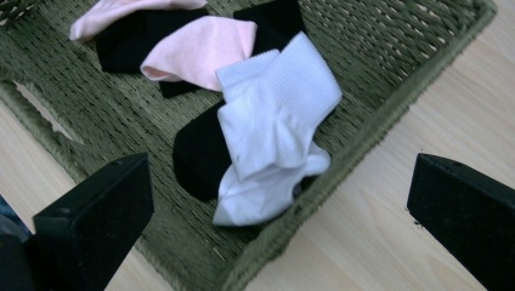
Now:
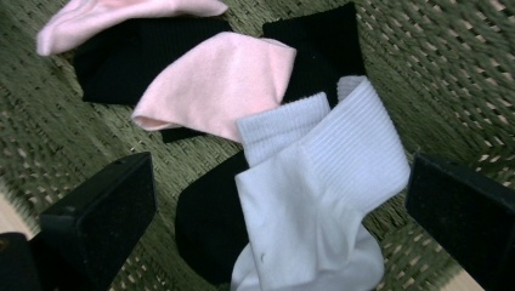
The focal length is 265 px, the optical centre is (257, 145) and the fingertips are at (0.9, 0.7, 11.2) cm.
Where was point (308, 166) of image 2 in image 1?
[267, 91]
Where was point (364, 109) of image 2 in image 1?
[303, 50]
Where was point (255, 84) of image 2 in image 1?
[229, 48]
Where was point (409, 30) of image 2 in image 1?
[330, 2]
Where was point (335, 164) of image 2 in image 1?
[287, 89]
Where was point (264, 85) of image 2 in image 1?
[235, 48]
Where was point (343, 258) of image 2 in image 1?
[299, 159]
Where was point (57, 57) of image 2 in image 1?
[82, 46]
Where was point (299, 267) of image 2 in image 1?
[264, 156]
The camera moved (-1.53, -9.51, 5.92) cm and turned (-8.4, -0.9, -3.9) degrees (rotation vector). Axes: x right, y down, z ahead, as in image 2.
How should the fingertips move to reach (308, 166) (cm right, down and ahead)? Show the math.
In image 1: (267, 91)
Lens distortion: small
Without the rotation = (267, 91) rotated by (8.4, 0.9, 3.9) degrees = (277, 50)
Parallax in y = 50 - 166 = -116 px
Pixels from centre = 50 - 145 = -95 px
Depth = (focal length * move down - pixels from centre * move ahead) / parallax = (265 * (-9.51) - (-95) * 5.92) / (-116) = (-2520.15 - (-562.4)) / (-116) = -1957.75 / (-116) = 16.9 cm
Right of the camera = (x - centre x) * depth / focal length = (308 - 257) * 16.9 / 265 = 3.3 cm
Down from the camera = (y - centre y) * depth / focal length = (166 - 145) * 16.9 / 265 = 1.3 cm
From the fingertips = (right, down, depth) - fingertips = (3.3, 1.3, 16.9) - (0.9, 0.7, 11.2) = (2.4, 0.6, 5.7) cm
Is that point where the fingertips would close? no
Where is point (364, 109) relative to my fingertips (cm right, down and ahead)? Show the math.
In image 1: (303, 50)
Lens distortion: small
Without the rotation = (303, 50) rotated by (8.4, 0.9, 3.9) degrees = (319, 7)
Parallax in y = 7 - 109 = -102 px
Pixels from centre = 7 - 145 = -138 px
Depth = (focal length * move down - pixels from centre * move ahead) / parallax = (265 * (-9.51) - (-138) * 5.92) / (-102) = (-2520.15 - (-816.96)) / (-102) = -1703.19 / (-102) = 16.7 cm
Right of the camera = (x - centre x) * depth / focal length = (364 - 257) * 16.7 / 265 = 6.7 cm
Down from the camera = (y - centre y) * depth / focal length = (109 - 145) * 16.7 / 265 = -2.3 cm
From the fingertips = (right, down, depth) - fingertips = (6.7, -2.3, 16.7) - (0.9, 0.7, 11.2) = (5.8, -3.0, 5.5) cm
Is that point where the fingertips would close? no
